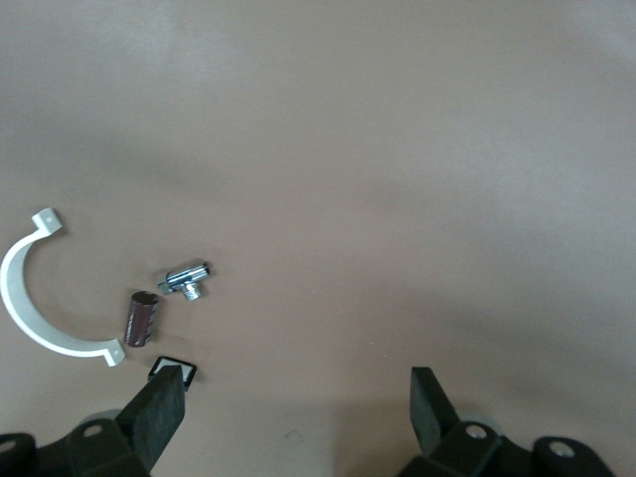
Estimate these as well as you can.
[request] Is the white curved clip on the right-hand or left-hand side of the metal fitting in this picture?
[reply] Left
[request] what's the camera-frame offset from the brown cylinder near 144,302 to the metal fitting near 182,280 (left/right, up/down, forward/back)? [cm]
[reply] 4.6cm right, 2.6cm up and 0.6cm back
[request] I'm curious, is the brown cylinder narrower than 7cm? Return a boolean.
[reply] True
